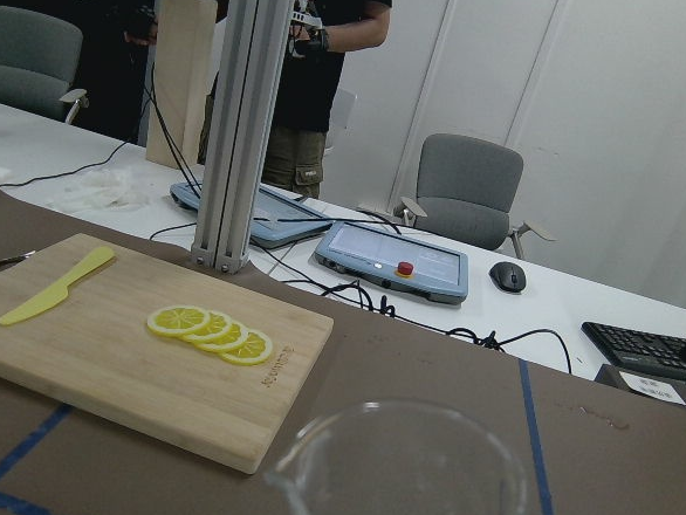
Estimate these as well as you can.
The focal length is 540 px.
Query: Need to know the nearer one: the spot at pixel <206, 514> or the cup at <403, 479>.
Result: The spot at pixel <206, 514>
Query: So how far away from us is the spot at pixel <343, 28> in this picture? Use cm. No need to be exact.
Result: 148 centimeters
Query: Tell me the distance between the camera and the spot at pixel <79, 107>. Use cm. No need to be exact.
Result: 236 centimeters
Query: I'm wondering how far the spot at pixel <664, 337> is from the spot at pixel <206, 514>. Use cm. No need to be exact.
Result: 99 centimeters
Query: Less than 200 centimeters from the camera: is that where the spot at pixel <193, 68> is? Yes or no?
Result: Yes
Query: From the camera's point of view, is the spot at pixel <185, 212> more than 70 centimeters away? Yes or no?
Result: Yes
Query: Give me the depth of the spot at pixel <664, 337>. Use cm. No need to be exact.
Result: 105 centimeters
